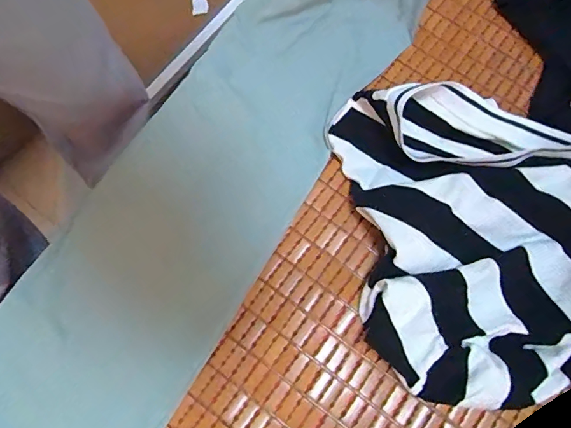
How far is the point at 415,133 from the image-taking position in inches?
18.27

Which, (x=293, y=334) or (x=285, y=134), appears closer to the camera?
(x=293, y=334)

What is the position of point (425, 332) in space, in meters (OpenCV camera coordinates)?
(0.134, 0.112, 0.407)

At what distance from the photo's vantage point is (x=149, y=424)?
447mm

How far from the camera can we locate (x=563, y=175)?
0.420 m

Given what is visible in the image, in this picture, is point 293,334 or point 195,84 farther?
point 195,84

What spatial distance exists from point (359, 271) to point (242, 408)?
0.179 m

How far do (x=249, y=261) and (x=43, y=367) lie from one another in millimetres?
227

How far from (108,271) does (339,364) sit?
0.265 metres

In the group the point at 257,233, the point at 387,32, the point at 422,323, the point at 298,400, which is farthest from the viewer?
the point at 387,32

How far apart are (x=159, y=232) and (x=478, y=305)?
13.56 inches

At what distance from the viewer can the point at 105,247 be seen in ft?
1.627

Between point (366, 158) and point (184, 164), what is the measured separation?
8.35 inches

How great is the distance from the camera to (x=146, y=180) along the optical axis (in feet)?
1.665

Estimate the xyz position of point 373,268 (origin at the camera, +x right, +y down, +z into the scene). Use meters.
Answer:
(0.097, 0.058, 0.469)

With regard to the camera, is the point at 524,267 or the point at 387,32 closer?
the point at 524,267

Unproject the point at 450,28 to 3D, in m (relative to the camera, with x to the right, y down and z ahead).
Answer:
(0.223, -0.250, 0.555)

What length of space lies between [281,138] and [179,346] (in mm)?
254

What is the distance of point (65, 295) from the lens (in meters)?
0.482

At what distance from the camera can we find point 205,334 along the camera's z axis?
0.464m

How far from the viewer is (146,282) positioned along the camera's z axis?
0.485 meters

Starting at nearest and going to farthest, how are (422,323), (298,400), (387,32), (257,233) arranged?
1. (422,323)
2. (298,400)
3. (257,233)
4. (387,32)

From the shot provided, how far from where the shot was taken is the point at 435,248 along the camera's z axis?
0.415 metres
